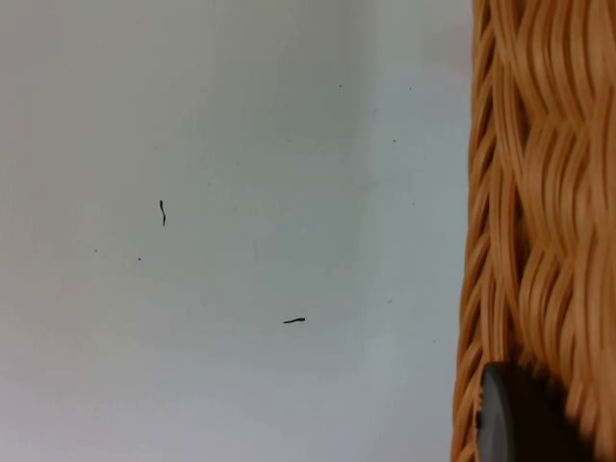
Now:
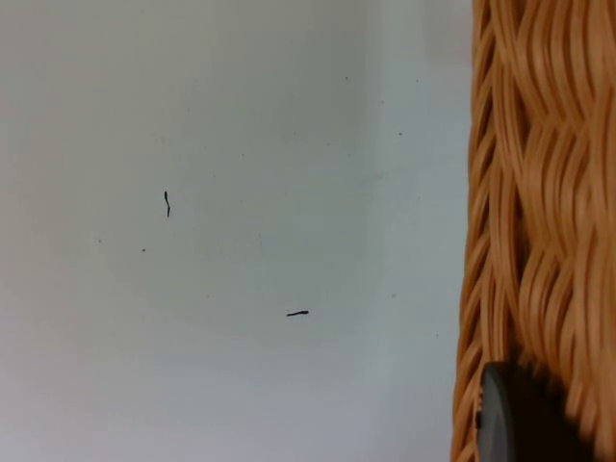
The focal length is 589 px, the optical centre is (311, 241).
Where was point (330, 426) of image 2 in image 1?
[328, 433]
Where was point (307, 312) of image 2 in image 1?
[304, 319]
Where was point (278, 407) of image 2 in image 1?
[275, 414]
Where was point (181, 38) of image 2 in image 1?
[176, 48]
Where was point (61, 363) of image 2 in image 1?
[57, 372]
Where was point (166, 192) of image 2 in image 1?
[161, 201]
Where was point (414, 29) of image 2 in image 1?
[407, 37]
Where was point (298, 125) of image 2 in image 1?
[293, 133]
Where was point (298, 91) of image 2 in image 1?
[293, 99]
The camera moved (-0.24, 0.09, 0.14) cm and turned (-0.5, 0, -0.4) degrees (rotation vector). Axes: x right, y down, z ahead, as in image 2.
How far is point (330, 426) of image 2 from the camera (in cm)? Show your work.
Match in image 1: (328, 433)
Lens distortion: small
With the camera's turn undone = (328, 433) rotated by (0.5, 0, 0.4) degrees = (327, 427)
Shift in x = 327 - 330 = -3 px, too small to triangulate
Depth: about 37.6 cm
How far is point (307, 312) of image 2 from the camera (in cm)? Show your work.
Match in image 1: (304, 319)
Lens distortion: small
With the camera's turn undone = (304, 319) rotated by (0.5, 0, 0.4) degrees = (303, 314)
Shift in x = 303 - 307 = -4 px, too small to triangulate
Depth: about 35.9 cm
